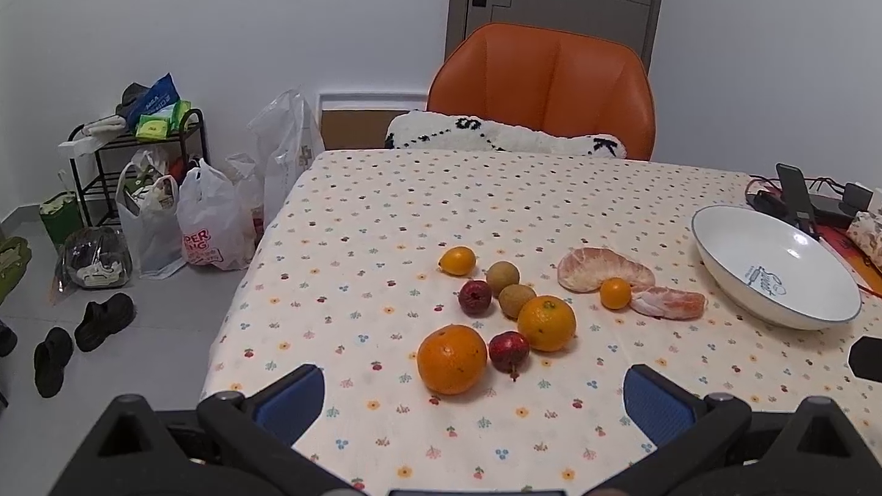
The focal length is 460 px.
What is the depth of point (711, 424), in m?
0.079
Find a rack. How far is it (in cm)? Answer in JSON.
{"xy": [192, 126], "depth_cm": 146.6}
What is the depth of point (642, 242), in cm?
44.7
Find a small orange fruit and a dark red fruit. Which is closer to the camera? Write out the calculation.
Small orange fruit: at (456, 261), depth ≈ 36.2 cm
Dark red fruit: at (476, 294), depth ≈ 32.4 cm
Comparison: 32.4 < 36.2
Closer to the camera: dark red fruit
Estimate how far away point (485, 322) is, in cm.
32.5
